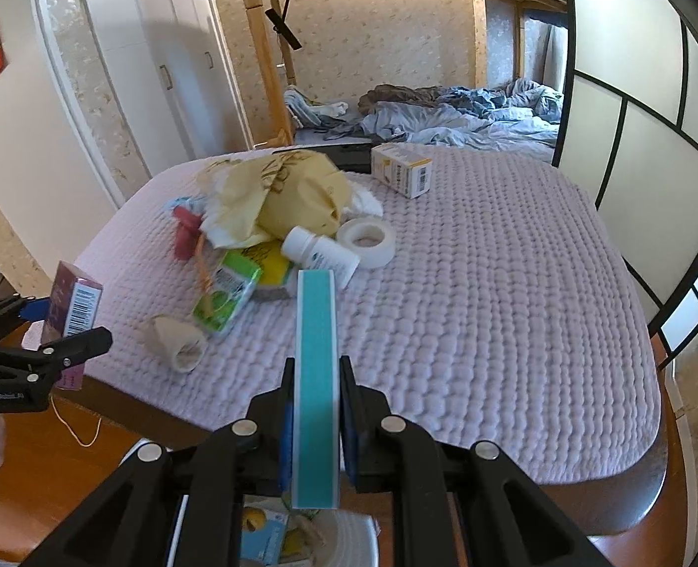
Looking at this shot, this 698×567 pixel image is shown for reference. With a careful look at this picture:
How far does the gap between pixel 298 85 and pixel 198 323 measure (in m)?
2.564

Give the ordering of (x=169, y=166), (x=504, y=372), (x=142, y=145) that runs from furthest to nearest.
(x=169, y=166) > (x=142, y=145) > (x=504, y=372)

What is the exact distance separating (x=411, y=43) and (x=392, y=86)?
668 mm

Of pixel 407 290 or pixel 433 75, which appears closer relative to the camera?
pixel 407 290

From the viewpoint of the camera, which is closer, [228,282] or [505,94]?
[228,282]

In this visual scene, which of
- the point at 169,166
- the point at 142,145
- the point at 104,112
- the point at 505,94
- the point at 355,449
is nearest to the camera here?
the point at 355,449

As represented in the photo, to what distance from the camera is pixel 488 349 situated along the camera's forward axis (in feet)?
0.612

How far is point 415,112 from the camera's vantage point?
1448 millimetres

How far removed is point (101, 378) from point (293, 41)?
228.9 cm

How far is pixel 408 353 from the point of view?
19.0 centimetres

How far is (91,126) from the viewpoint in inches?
20.50

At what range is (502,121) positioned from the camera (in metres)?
1.375

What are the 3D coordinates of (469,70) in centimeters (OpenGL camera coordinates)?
(110.8, 187.9, -207.8)

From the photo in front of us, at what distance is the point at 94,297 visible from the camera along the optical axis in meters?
0.136

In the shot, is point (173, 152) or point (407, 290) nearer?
point (407, 290)

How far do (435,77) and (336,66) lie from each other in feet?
2.797

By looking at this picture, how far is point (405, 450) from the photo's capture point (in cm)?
6.5

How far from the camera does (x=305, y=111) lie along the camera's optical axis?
151.0 cm

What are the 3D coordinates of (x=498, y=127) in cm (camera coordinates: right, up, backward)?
(79.5, 80.7, -131.1)

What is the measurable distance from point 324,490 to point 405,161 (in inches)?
11.27

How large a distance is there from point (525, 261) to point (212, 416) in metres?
0.272

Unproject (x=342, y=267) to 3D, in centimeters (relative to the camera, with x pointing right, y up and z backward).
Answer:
(-0.4, 1.1, -21.3)

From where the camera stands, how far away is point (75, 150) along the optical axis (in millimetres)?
503
